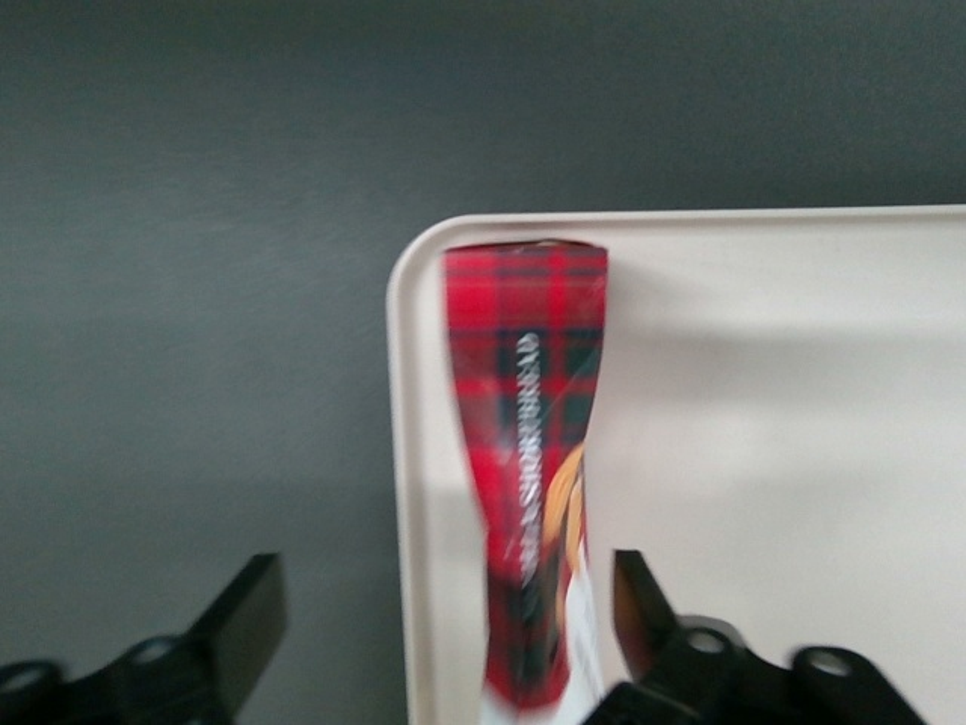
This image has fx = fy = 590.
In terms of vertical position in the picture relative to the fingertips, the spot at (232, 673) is further down.
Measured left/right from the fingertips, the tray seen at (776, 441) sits 13 cm to the right.
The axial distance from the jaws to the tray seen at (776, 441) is 8 cm.
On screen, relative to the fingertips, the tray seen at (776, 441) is higher.
